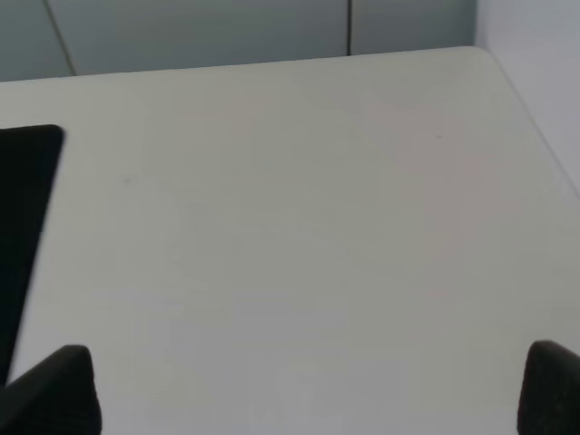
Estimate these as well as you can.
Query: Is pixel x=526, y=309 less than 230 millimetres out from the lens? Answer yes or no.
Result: No.
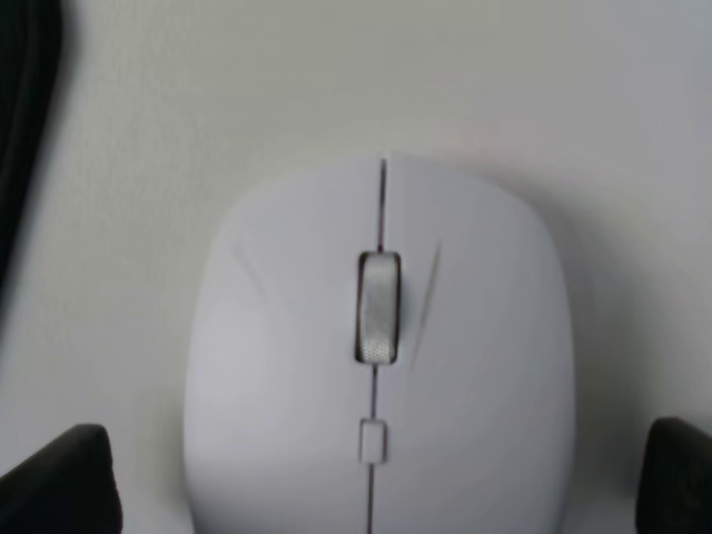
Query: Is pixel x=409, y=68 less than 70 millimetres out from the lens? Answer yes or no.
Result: No.
